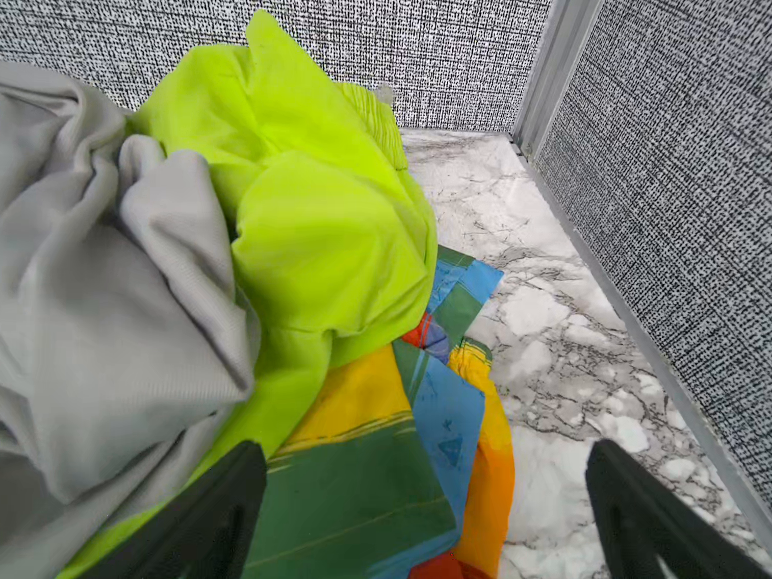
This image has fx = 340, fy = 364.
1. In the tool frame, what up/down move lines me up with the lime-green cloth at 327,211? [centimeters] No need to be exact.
It's 4cm up in the gripper's frame.
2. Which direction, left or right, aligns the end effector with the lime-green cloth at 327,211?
Going by the photo, left.
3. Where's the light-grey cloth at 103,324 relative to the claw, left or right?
Looks like left.
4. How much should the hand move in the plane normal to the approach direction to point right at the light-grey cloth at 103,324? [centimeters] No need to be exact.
It's 9cm left and 3cm up.
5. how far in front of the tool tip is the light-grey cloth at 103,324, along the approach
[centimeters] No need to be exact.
2cm forward.
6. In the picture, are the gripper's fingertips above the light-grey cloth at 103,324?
No.
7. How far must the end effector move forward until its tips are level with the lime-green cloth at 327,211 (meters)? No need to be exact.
Still 0.07m.
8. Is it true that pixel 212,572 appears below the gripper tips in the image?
Yes.
